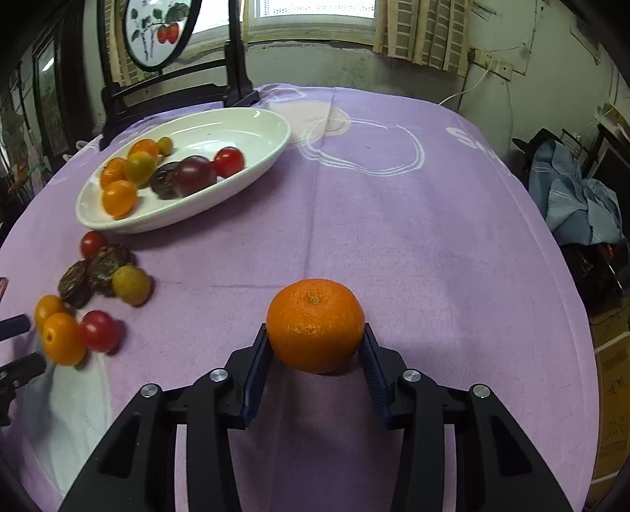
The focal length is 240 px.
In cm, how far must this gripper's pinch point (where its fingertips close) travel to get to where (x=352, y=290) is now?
3.4

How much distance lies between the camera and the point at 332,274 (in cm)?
15.0

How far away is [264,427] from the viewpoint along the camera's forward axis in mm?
98

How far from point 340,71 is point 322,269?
97.2 cm

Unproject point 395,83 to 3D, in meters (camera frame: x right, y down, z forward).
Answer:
(0.318, -0.736, 0.722)

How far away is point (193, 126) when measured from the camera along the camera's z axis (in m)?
0.276

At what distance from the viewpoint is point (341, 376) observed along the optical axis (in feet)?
0.372

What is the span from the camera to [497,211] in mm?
191

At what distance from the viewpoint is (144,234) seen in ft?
0.558

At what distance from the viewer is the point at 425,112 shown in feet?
1.106

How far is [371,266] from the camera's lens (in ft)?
0.500

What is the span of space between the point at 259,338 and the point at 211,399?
4.0 cm

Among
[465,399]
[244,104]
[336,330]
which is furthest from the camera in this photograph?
[244,104]

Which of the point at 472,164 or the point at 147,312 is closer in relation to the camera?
the point at 147,312

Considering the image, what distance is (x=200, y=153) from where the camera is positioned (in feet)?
0.807

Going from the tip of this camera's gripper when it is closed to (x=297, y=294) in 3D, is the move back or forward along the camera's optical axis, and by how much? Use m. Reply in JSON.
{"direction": "back", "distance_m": 0.025}

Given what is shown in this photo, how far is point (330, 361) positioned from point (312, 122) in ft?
0.956

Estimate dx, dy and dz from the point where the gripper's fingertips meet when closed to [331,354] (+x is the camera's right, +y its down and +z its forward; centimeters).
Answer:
(0.5, -0.2, -3.6)

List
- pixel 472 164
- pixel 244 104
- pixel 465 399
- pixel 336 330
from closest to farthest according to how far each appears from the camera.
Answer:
1. pixel 465 399
2. pixel 336 330
3. pixel 472 164
4. pixel 244 104

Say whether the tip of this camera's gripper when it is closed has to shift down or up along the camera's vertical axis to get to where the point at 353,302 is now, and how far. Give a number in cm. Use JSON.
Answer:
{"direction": "up", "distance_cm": 2.2}

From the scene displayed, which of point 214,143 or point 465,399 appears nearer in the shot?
point 465,399

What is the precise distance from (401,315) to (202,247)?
143mm

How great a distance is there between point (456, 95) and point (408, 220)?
3.157 ft

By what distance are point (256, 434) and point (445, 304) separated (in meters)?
0.131

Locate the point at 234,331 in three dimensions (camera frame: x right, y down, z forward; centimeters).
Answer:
(-4.6, 3.5, 12.8)

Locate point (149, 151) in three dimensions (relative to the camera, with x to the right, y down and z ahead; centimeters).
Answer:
(-19.2, -13.5, 20.6)
